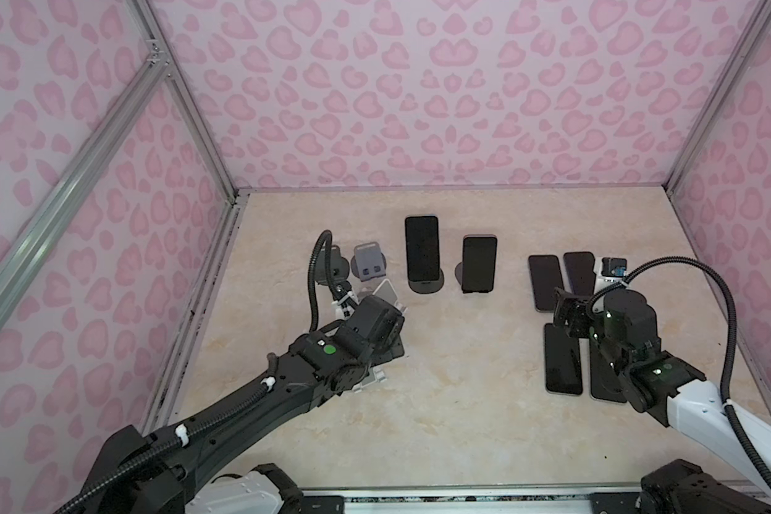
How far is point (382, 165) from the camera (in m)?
1.21
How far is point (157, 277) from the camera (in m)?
0.95
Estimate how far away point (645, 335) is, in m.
0.63
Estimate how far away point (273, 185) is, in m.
1.25
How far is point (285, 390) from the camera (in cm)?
52.1
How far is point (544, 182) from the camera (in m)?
1.26
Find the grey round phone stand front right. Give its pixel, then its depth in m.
(368, 262), 1.028 m
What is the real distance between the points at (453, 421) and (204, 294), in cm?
62.5
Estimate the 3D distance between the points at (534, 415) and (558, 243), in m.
0.42
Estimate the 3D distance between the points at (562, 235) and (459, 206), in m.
0.27
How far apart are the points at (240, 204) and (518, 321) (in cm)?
77.8
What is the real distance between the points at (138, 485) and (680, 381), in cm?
63.2
